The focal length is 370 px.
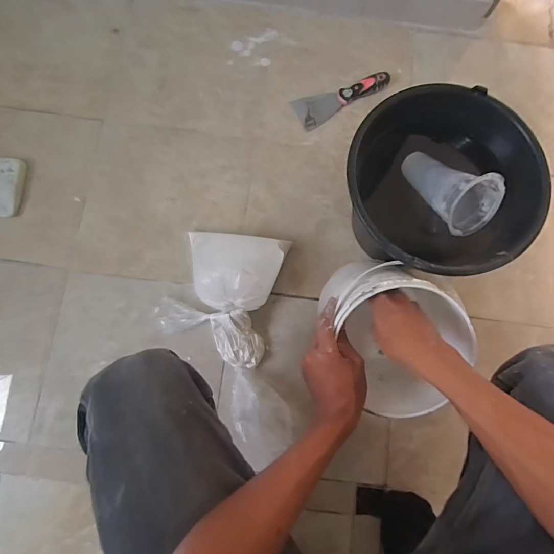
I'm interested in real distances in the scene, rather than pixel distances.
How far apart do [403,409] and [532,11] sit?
0.874 metres

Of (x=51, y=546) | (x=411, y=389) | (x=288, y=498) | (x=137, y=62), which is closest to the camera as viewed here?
(x=288, y=498)

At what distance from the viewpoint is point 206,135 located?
71.5cm

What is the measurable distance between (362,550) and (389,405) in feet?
0.904

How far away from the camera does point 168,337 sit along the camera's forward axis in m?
0.629

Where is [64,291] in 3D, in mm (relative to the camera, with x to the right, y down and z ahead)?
(-369, 25, 641)

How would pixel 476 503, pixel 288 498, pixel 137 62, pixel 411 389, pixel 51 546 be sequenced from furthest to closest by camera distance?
pixel 137 62 > pixel 51 546 > pixel 411 389 > pixel 476 503 > pixel 288 498

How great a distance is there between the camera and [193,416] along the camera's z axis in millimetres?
359

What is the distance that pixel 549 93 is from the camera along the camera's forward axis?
0.732 meters

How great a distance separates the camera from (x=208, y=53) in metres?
0.737

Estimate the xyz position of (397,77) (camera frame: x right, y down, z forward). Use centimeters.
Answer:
(24.1, -39.8, 74.0)

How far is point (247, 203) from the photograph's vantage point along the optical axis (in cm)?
69.4

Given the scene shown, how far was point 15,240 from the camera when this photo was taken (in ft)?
2.079

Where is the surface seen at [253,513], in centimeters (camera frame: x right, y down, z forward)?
(-2.0, 20.1, 31.4)

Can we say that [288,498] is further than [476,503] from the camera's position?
No

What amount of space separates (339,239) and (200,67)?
441 millimetres

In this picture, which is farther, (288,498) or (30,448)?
(30,448)

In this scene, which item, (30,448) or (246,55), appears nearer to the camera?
(30,448)

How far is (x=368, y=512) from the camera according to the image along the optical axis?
0.598 metres

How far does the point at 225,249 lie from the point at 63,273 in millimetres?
293

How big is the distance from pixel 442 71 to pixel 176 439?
31.55 inches

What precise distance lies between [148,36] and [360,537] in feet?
3.254

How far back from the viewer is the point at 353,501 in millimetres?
602
